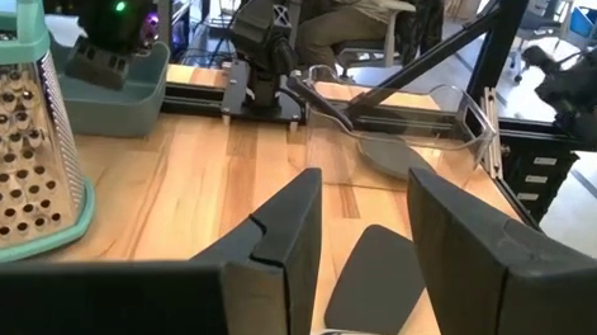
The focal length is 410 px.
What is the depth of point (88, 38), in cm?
42.5
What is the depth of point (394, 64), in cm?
219.2
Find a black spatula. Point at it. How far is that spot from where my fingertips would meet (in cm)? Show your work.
Where the fingertips would meet: at (369, 186), depth ≈ 11.0 cm
Black spatula: at (365, 275), depth ≈ 39.7 cm
Forward = object depth - fingertip depth = 39.7 - 11.0 = 28.7 cm
Right of the fingertips ≈ 2.3 cm
Down from the fingertips ≈ 13.7 cm
Straight-line distance = √(forward² + right² + down²) = √(28.7² + 2.3² + 13.7²) = 31.9 cm
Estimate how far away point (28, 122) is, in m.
0.33
